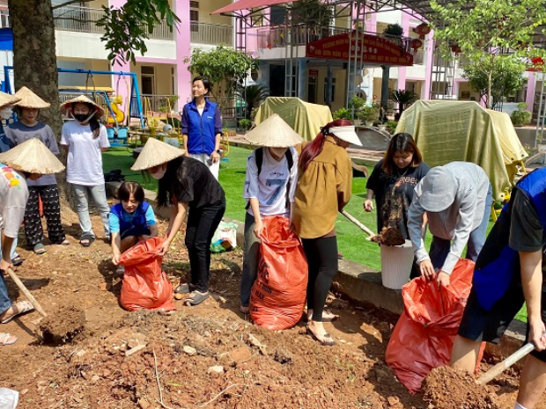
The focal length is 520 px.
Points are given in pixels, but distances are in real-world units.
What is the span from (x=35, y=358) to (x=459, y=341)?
7.79 feet

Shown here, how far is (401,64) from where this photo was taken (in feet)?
70.0

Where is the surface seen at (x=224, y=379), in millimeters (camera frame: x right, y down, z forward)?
(-249, 895, 2651)

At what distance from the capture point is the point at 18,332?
139 inches

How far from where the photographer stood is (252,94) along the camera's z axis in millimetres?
20493

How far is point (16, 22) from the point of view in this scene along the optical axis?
5.69 meters

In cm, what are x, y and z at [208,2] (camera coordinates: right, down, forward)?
(-298, -937, 2405)

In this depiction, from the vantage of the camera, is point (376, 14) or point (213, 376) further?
point (376, 14)

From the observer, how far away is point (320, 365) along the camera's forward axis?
3.03 meters

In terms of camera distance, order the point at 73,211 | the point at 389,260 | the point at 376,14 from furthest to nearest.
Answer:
1. the point at 376,14
2. the point at 73,211
3. the point at 389,260

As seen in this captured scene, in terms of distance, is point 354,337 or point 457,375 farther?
point 354,337

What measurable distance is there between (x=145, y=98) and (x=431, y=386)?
17677mm

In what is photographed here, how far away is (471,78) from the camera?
18401mm

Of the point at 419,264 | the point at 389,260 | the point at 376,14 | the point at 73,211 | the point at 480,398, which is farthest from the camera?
the point at 376,14

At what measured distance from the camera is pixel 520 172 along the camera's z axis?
7.92m

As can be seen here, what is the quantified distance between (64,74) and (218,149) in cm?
1849

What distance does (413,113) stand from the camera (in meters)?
7.35

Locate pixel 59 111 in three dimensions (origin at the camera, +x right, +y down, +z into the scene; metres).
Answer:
(-2.45, -1.07, 6.02)

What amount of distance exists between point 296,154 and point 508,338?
5.95 ft

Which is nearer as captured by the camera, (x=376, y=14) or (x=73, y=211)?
(x=73, y=211)

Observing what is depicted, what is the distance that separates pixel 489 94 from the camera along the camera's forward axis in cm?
949

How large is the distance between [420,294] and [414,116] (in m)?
4.76

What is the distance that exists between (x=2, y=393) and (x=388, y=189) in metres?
2.65
